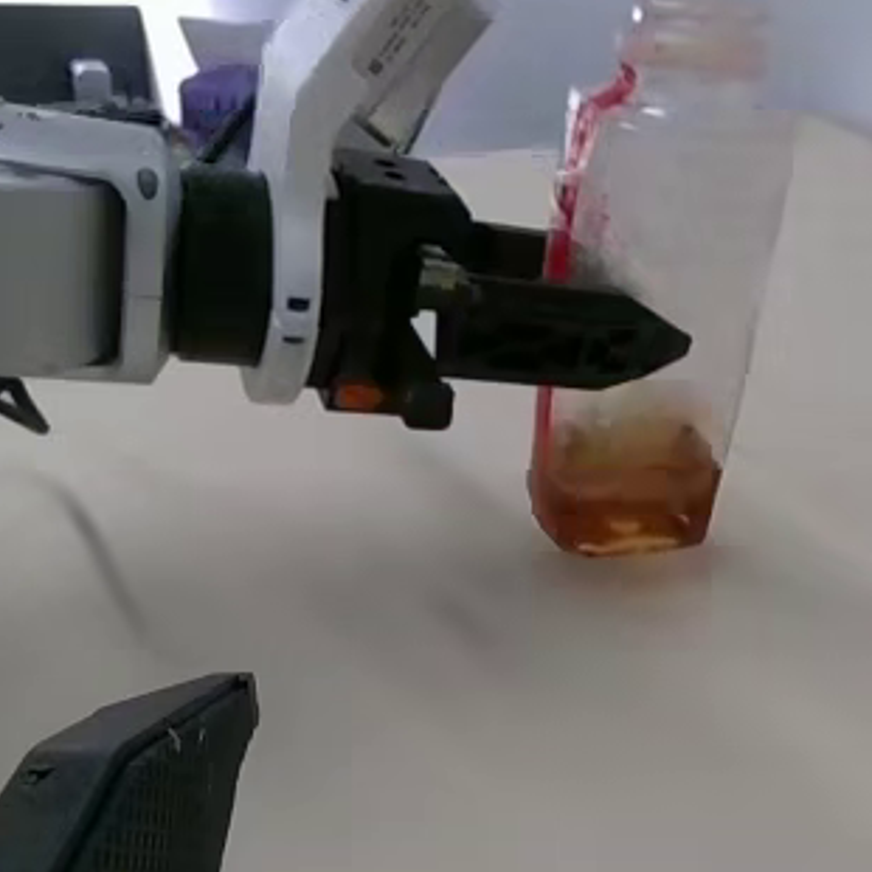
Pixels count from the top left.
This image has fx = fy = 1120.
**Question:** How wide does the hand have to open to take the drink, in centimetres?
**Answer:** I'd put it at 6.1 cm.

